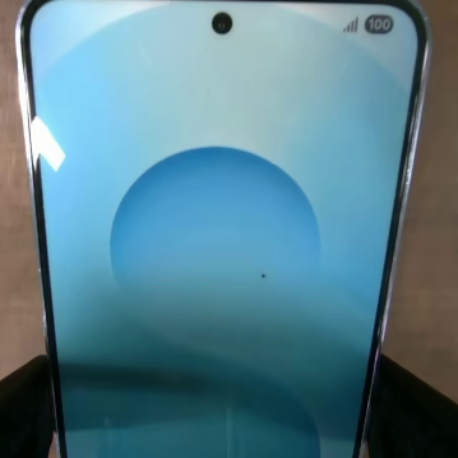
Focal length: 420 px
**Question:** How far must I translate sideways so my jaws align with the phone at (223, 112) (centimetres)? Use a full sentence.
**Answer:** The off-center distance of the phone at (223, 112) from the gripper centerline is 0.3 cm to the right.

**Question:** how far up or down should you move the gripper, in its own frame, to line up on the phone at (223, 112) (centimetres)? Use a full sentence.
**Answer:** To bring the jaws onto the phone at (223, 112) vertically in the wrist view, the gripper should travel 5.9 cm up.

